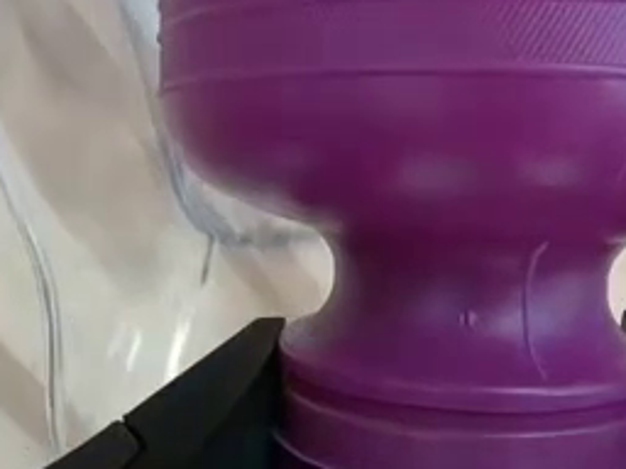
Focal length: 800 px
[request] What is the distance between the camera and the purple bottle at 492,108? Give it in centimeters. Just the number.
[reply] 7
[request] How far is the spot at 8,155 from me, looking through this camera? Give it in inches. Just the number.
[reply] 10
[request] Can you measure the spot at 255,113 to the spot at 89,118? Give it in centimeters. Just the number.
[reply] 18
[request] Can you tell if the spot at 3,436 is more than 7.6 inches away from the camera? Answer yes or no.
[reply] Yes
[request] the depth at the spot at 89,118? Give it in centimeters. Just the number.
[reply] 24
